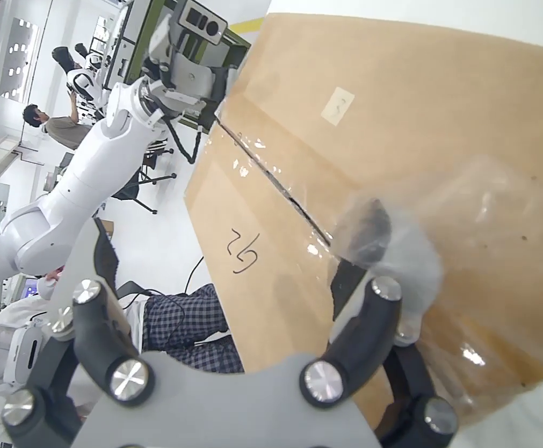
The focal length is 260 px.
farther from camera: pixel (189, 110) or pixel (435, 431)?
Pixel (189, 110).
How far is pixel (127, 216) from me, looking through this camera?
134 in.
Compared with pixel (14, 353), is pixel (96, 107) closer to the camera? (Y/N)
N.
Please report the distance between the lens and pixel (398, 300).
3 in.
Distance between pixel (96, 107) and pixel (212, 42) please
111 in.
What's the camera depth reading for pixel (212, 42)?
12 in.
